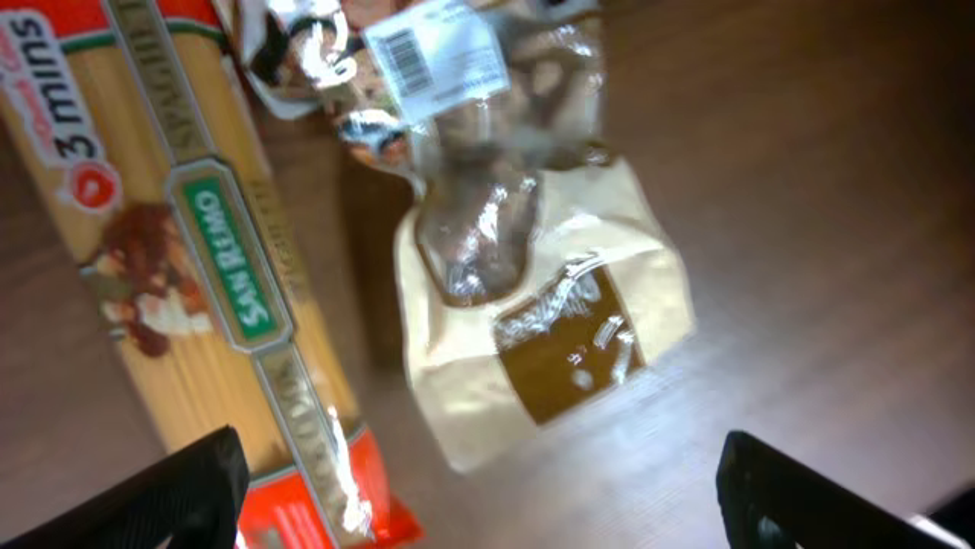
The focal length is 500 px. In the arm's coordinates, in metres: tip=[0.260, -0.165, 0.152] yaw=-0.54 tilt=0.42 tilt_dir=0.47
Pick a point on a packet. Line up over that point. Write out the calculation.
Packet: pixel (124, 107)
Spot straight below the gripper: (418, 330)
Offset right in the picture: about -0.110 m
Offset up in the picture: about 0.090 m
Picture right, in the arm's axes = (cos(yaw), sin(yaw)) = (cos(-0.54), sin(-0.54)) = (0.858, -0.514)
Picture up, in the arm's axes = (-sin(yaw), cos(yaw)) = (0.514, 0.858)
Move = offset right * picture right + offset up * picture up = -0.110 * (0.858, -0.514) + 0.090 * (0.514, 0.858) = (-0.048, 0.134) m
Target = tip + move = (0.260, -0.165) + (-0.048, 0.134) = (0.212, -0.031) m
Distance to move = sqrt((-0.048)^2 + 0.134^2) = 0.142 m
Already lined up (within 0.02 m)? 0.142 >= 0.02, so no
